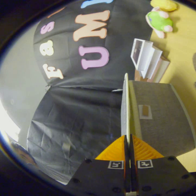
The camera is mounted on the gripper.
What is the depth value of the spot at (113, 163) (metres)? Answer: 0.060 m, roughly.
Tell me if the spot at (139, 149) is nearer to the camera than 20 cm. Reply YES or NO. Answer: YES
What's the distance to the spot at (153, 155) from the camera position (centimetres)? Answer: I'd say 6.3 cm.
